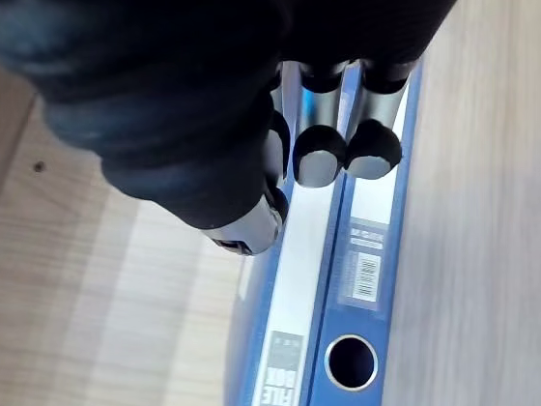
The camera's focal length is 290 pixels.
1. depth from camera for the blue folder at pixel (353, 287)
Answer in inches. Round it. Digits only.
6
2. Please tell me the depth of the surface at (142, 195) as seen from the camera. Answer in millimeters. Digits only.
63
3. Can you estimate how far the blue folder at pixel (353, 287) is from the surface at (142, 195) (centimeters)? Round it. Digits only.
13
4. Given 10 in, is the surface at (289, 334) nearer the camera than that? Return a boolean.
true
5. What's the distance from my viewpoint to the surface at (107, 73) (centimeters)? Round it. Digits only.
5
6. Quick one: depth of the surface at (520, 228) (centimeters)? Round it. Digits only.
12
